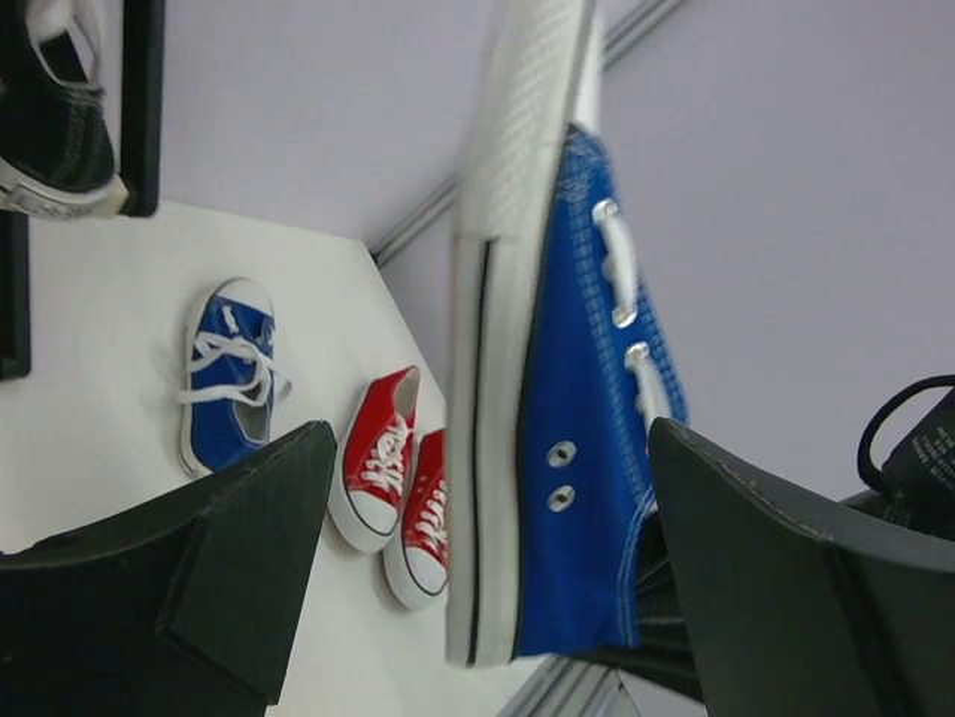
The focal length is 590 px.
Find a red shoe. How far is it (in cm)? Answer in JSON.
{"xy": [373, 463], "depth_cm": 65.3}
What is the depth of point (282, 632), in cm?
11.4
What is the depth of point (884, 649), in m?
0.060
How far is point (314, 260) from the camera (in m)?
0.863
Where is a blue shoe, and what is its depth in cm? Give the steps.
Location: (233, 384)
Edge pixels: (187, 377), (282, 377)
Apparent span = 282 - 187 = 95 px
Actual span ≈ 8.7 cm
Depth = focal length · actual span / apparent span = 590 · 8.7 / 95 = 54.0 cm
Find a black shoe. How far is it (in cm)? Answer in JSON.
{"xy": [57, 163], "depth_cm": 26.2}
